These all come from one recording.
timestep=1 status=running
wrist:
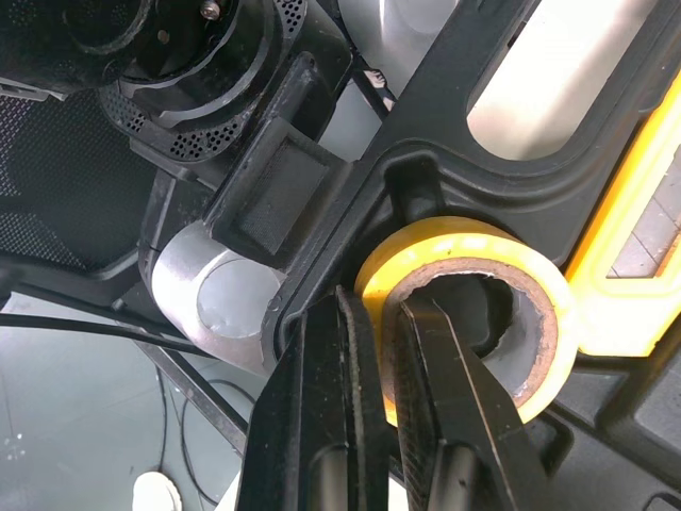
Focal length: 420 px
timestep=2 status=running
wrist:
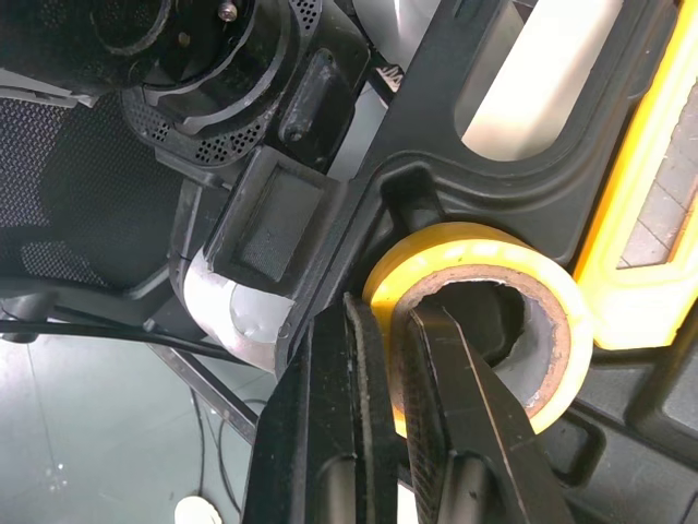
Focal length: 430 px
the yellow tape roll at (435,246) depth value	8 cm.
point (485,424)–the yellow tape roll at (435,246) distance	3 cm.
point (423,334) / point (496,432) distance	2 cm.
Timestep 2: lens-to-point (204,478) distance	82 cm.
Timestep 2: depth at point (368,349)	7 cm.
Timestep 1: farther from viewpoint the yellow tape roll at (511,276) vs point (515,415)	The yellow tape roll at (511,276).
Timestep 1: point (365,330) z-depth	8 cm.
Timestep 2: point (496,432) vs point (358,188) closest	Point (496,432).
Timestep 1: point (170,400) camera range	81 cm.
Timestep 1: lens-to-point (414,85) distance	10 cm.
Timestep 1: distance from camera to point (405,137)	10 cm.
